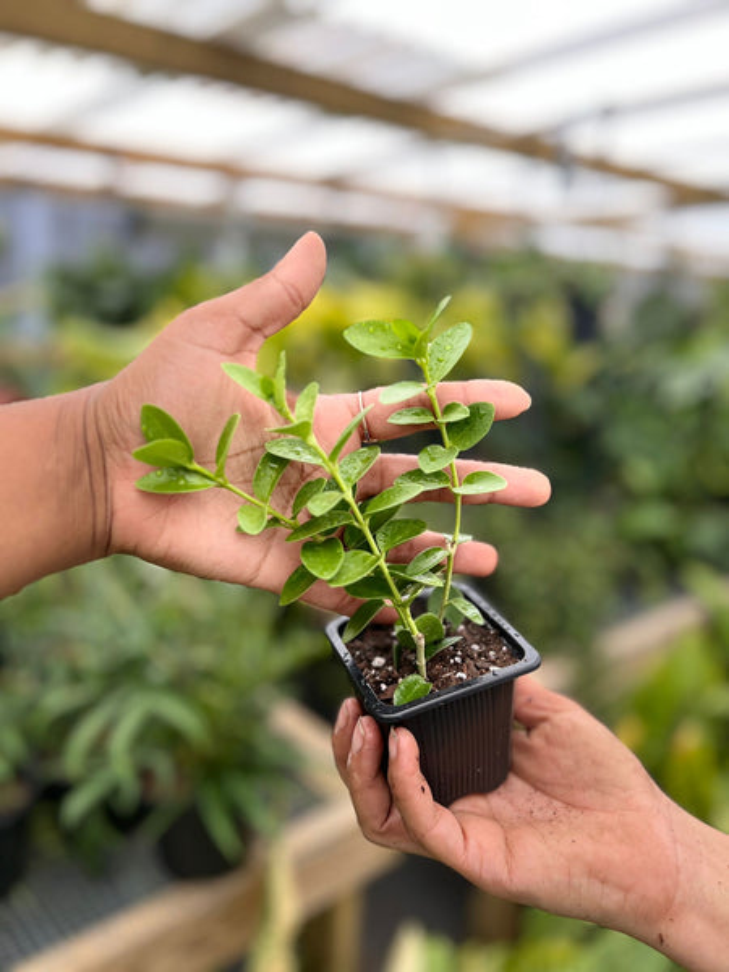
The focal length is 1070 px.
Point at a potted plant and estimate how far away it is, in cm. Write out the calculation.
Pixel: (363, 541)
Edge pixels: (281, 357), (494, 784)
Size in the image = sqrt((494 - 281)**2 + (784 - 357)**2) = 477 px
Actual size ~ 18.0 cm
Depth = focal length * actual size / size in the image = 1070 * 18.0 / 477 = 40.4 cm
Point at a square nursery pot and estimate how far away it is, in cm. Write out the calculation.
Pixel: (454, 715)
Edge pixels: (332, 621), (509, 757)
Size in the image = sqrt((509 - 332)**2 + (757 - 621)**2) = 223 px
Actual size ~ 8.6 cm
Depth = focal length * actual size / size in the image = 1070 * 8.6 / 223 = 41.3 cm
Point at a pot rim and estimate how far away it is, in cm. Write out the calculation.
Pixel: (444, 694)
Edge pixels: (353, 682), (535, 648)
Size in the image = sqrt((535 - 353)**2 + (682 - 648)**2) = 185 px
Actual size ~ 6.8 cm
Depth = focal length * actual size / size in the image = 1070 * 6.8 / 185 = 39.3 cm
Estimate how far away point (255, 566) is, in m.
0.437
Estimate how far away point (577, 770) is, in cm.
42.9
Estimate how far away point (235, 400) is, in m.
0.425
